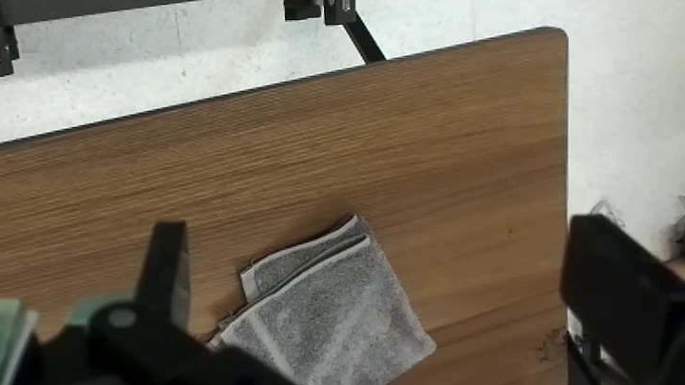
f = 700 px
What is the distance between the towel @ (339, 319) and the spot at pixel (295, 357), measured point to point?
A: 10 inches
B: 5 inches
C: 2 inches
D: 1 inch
C
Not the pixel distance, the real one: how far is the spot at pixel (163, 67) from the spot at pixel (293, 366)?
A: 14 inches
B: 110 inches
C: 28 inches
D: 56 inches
C
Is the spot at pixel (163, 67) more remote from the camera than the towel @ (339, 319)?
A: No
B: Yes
B
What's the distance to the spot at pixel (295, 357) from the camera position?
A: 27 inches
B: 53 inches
A
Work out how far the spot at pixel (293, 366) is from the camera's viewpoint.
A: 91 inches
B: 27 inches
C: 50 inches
B
